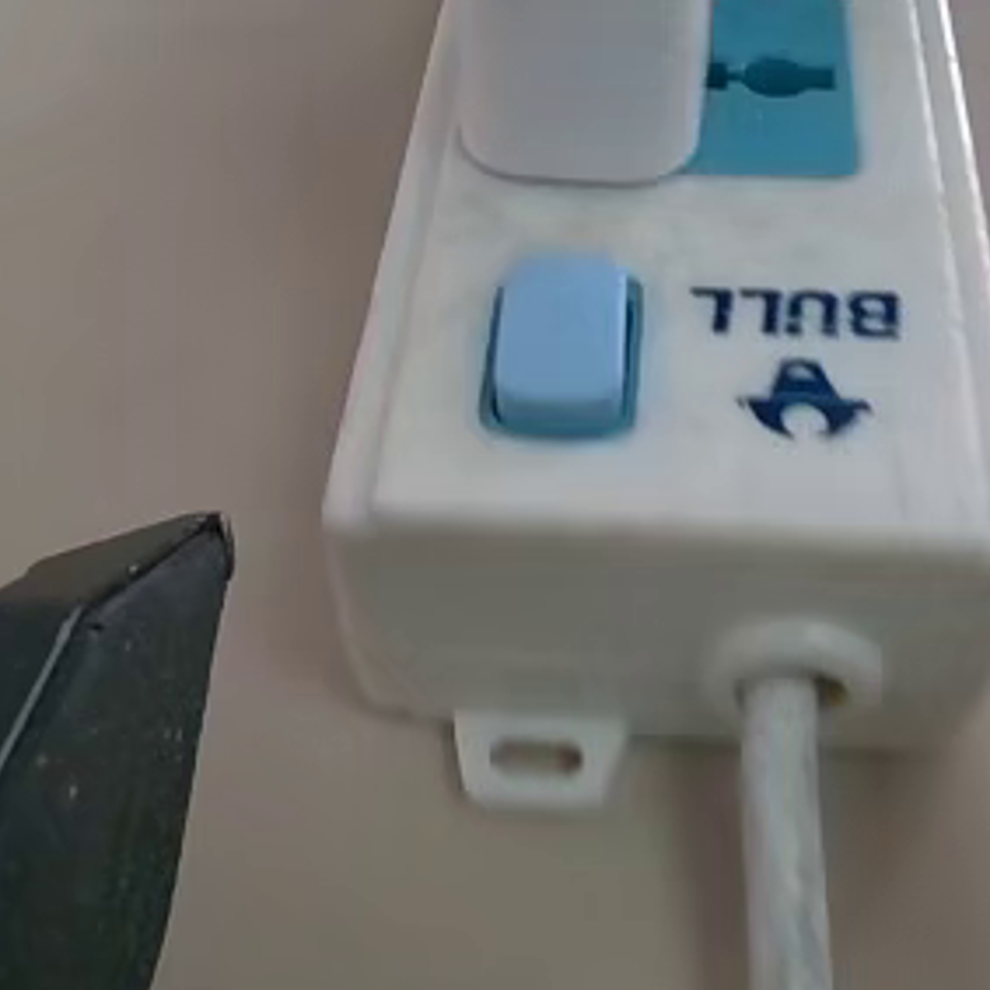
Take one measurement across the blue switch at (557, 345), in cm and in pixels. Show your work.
Physical size ~ 1.2 cm
Endpoints: (490, 343), (633, 349)
Size in pixels = sqrt((633 - 490)**2 + (349 - 343)**2) = 143 px
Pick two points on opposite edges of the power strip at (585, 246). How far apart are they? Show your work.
Physical size ~ 5.8 cm
Endpoints: (374, 284), (973, 179)
Size in pixels = sqrt((973 - 374)**2 + (284 - 179)**2) = 608 px
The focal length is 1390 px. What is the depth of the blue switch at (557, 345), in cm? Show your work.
Depth = focal length * physical size / size in pixels = 1390 * 1.2 / 143 = 11.7 cm
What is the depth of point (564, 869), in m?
0.12
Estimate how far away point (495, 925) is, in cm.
12.0
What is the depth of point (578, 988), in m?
0.12
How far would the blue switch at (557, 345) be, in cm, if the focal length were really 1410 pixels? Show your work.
Depth = focal length * physical size / size in pixels = 1410 * 1.2 / 143 = 11.8 cm
